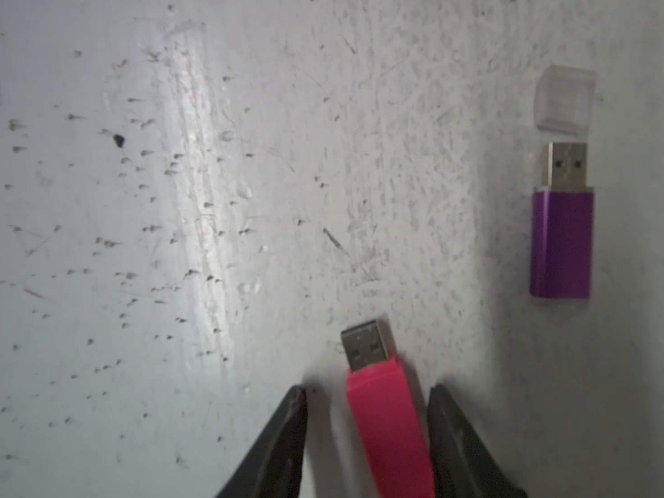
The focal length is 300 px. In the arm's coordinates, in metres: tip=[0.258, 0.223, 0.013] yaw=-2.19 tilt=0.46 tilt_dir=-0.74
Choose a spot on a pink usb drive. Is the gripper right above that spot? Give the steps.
Pink usb drive: pixel (383, 411)
Where the gripper would land: (370, 402)
Gap right in the picture ≈ 0.004 m
Gap up in the picture ≈ 0.000 m
Picture right, in the arm's axes = (cos(yaw), sin(yaw)) = (cos(-2.19), sin(-2.19)) = (-0.580, -0.814)
Picture up, in the arm's axes = (-sin(yaw), cos(yaw)) = (0.814, -0.580)
Move = gap right × picture right + gap up × picture up = 0.004 × (-0.580, -0.814) + 0.000 × (0.814, -0.580) = (-0.002, -0.003) m
Goal = tip + move = (0.258, 0.223) + (-0.002, -0.003) = (0.256, 0.220) m
Length of the move = √((-0.002)² + (-0.003)²) = 0.004 m
Lined up (within 0.02 m)? 0.004 < 0.02, so yes
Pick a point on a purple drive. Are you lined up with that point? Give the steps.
Purple drive: pixel (561, 242)
Where the gripper would land: (370, 402)
Gap right in the picture ≈ 0.057 m
Gap up in the picture ≈ 0.047 m
Picture right, in the arm's axes = (cos(yaw), sin(yaw)) = (cos(-2.19), sin(-2.19)) = (-0.580, -0.814)
Picture up, in the arm's axes = (-sin(yaw), cos(yaw)) = (0.814, -0.580)
Move = gap right × picture right + gap up × picture up = 0.057 × (-0.580, -0.814) + 0.047 × (0.814, -0.580) = (0.005, -0.074) m
Goal = tip + move = (0.258, 0.223) + (0.005, -0.074) = (0.263, 0.149) m
Length of the move = √(0.005² + (-0.074)²) = 0.074 m
Lined up (within 0.02 m)? 0.074 ≥ 0.02, so no
